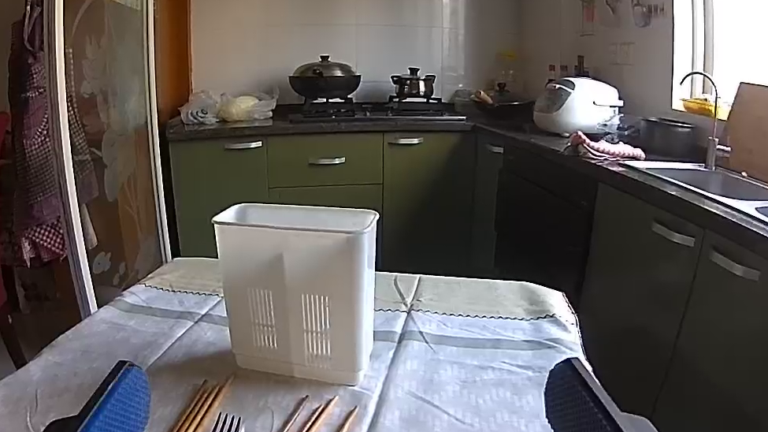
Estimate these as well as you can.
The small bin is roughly 14.0 centimetres across.
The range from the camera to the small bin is 41.3 centimetres.
